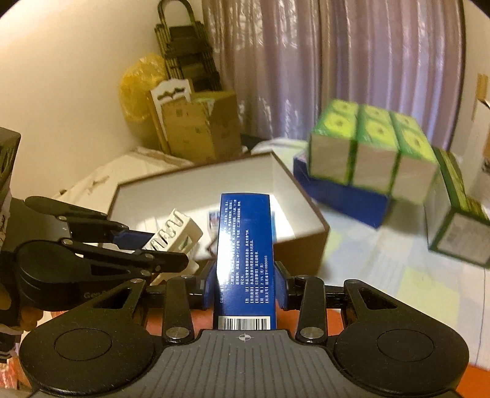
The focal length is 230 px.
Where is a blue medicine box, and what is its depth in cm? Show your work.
Location: (243, 254)
Endpoints: (216, 261), (273, 261)
Size in the image = 273 − 216 = 57 px
True size ≈ 3.3 cm
Depth = focal length × true size ÷ size in the image = 230 × 3.3 ÷ 57 = 13.3 cm
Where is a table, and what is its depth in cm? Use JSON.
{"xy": [413, 275], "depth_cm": 32.6}
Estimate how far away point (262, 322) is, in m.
0.111
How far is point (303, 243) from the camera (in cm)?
29.6
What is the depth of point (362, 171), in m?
0.370
